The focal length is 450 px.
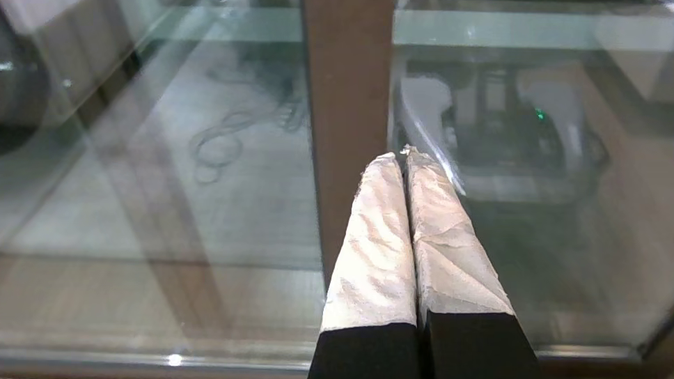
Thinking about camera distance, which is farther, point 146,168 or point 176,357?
point 176,357

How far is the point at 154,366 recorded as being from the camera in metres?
1.01

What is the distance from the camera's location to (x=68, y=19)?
0.47m

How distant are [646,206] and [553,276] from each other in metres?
0.19

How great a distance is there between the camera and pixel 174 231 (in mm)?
712

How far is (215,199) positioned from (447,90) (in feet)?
1.16

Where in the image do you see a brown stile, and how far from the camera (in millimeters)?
(347, 62), 451 millimeters

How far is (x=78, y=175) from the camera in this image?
2.081ft

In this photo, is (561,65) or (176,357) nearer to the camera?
(561,65)

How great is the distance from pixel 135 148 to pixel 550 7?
0.51 m

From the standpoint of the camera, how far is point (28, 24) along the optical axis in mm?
476

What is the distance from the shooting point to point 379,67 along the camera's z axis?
1.485 ft

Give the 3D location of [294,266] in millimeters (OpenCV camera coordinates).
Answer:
(-70, 127, 751)

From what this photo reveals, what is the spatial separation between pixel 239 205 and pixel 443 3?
38.4 cm

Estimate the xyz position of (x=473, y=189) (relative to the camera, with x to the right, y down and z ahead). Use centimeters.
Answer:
(18.7, 0.1, 61.7)

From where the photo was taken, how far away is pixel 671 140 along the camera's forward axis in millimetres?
540

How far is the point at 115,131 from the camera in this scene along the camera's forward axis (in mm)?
577

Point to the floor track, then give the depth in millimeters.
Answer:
(124, 347), 1015 millimeters

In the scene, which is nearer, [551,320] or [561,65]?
[561,65]
